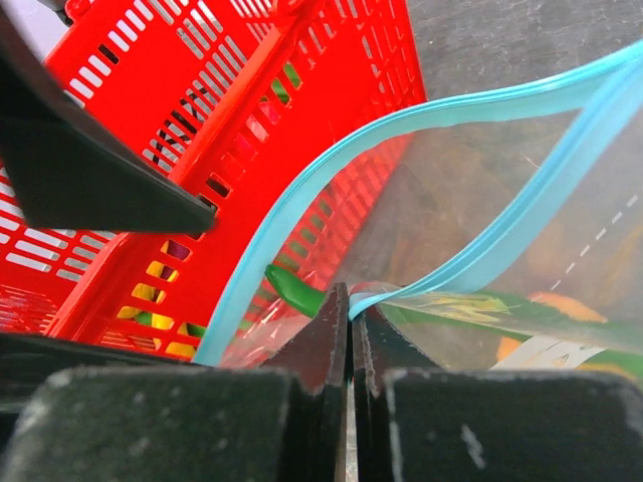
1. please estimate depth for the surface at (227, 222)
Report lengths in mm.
about 300 mm
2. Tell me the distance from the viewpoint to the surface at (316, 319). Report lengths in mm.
about 109 mm
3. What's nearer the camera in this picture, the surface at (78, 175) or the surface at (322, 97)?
the surface at (78, 175)
